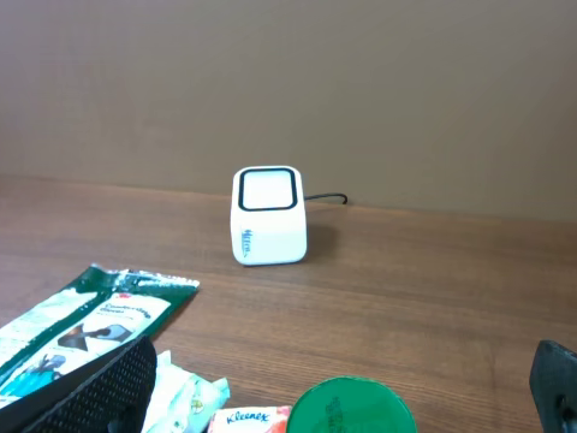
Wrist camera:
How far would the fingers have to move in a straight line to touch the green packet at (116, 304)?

370 millimeters

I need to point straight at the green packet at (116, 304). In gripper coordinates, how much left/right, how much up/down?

227 millimeters left / 169 millimeters down

